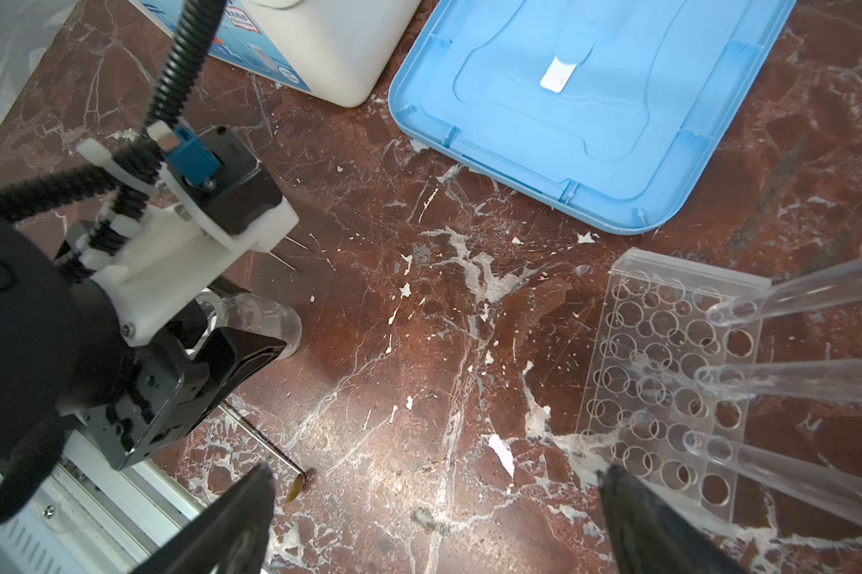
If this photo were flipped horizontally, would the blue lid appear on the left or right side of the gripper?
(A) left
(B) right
(A) left

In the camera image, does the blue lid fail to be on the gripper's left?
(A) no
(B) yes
(B) yes

